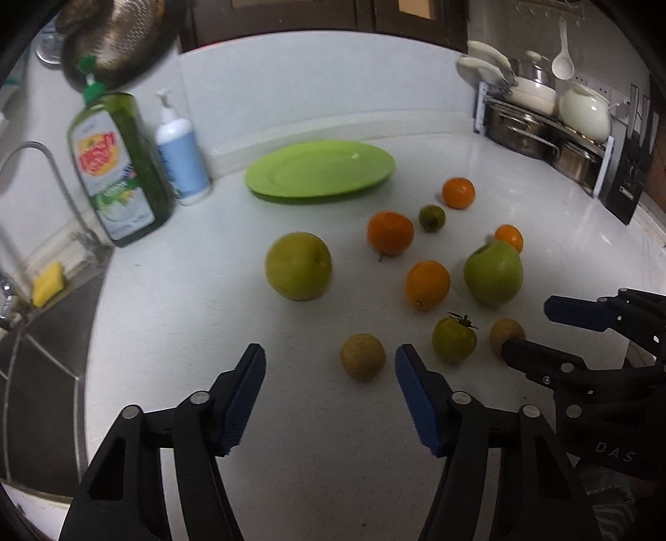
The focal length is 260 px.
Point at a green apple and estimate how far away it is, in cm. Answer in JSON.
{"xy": [299, 258], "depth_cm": 16.6}
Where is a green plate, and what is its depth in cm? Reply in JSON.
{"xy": [317, 167], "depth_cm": 36.2}
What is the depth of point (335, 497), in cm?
10.0
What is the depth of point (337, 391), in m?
0.145
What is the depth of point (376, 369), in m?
0.139
